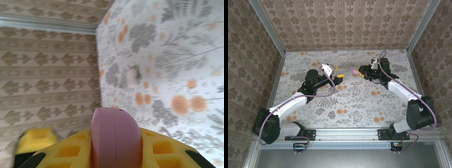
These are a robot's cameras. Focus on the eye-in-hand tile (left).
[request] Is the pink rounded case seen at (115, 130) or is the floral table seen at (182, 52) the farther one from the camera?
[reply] the floral table
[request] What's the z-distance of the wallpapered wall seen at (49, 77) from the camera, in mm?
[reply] 720 mm
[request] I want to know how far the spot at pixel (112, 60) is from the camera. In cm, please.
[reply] 59.2 cm
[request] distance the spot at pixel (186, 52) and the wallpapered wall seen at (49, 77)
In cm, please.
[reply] 66.1 cm
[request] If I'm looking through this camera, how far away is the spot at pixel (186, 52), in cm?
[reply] 26.6 cm
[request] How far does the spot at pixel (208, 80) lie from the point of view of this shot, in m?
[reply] 0.231 m
